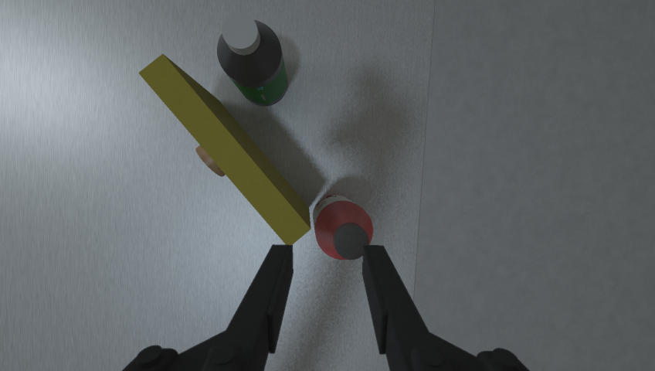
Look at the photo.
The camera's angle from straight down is 5°.
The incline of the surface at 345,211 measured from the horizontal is 61°.
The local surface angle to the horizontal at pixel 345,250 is 0°.
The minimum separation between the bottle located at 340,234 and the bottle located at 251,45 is 141 mm.
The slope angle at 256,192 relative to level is 0°.
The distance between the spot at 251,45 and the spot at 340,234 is 178 mm.
